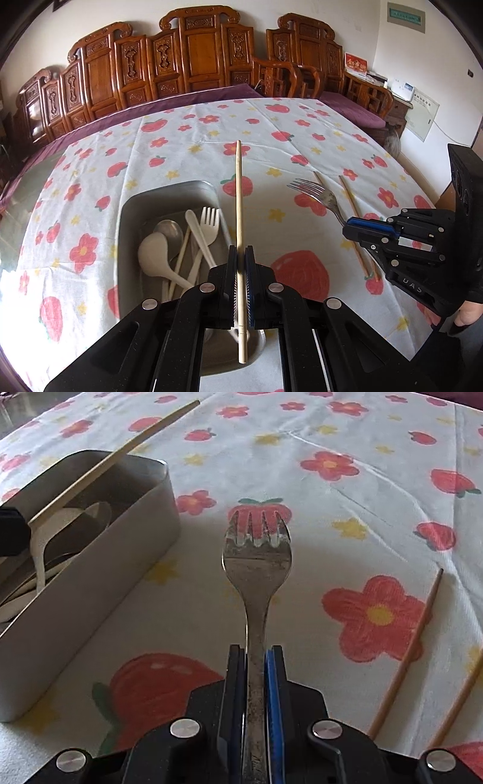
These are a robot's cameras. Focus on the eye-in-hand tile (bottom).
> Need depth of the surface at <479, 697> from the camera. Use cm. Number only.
16.7
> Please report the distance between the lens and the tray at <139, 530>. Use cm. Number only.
22.8
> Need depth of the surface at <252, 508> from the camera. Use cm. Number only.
29.4
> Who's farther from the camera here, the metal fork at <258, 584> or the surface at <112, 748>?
surface at <112, 748>
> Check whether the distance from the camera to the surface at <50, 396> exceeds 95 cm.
no
